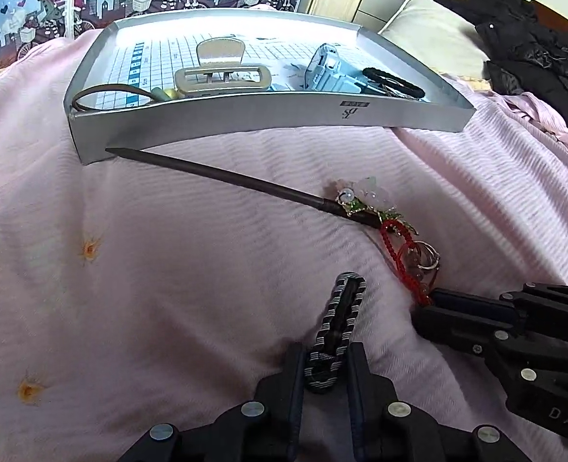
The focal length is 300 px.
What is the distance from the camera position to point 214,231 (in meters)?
0.13

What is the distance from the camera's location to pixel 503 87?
50.7 cm

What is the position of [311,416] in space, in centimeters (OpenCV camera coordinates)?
(0.9, 6.6, 9.2)

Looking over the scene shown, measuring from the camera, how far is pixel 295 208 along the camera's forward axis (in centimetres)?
14.9

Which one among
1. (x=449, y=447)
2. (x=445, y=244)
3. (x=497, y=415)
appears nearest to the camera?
(x=449, y=447)

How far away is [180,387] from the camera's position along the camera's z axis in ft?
0.29

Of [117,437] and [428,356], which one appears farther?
[428,356]

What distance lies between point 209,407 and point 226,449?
0.111ft

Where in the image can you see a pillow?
[432, 21]

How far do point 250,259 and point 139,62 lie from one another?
24.2cm

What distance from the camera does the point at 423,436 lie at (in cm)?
5.5

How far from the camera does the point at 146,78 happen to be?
0.690 feet

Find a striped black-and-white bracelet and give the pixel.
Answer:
(340, 316)

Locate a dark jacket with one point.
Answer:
(563, 69)

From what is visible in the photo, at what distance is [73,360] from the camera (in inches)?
3.11

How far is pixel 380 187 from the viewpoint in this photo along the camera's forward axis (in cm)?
17.6

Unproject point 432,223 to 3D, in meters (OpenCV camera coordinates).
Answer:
(0.090, -0.007, 0.166)

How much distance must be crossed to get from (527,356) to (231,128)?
0.20 meters

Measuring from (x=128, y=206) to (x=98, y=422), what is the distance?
3.79 inches

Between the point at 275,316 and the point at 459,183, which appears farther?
the point at 459,183
